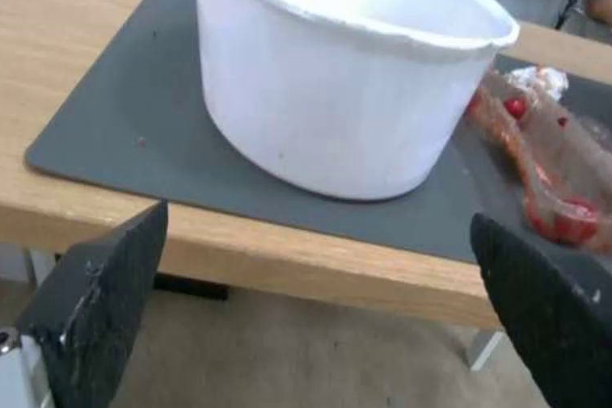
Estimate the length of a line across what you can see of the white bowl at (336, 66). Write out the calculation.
Actual size ~ 18.1 cm
Edge pixels: (201, 66), (488, 66)
Size in the image = 488 - 201 = 287 px
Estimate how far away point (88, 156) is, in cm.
24.3
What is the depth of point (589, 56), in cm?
70.1
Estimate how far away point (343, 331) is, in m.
1.19
